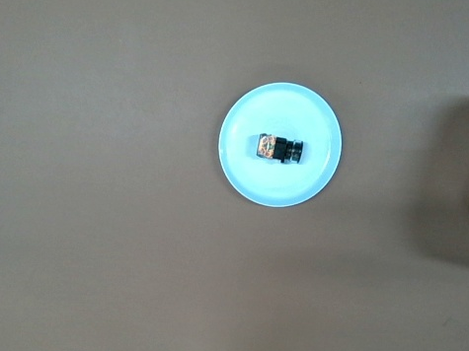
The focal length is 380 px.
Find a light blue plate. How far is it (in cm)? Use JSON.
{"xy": [285, 109], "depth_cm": 58.1}
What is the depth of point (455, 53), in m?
0.558
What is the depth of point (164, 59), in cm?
58.3
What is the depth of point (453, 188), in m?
0.599
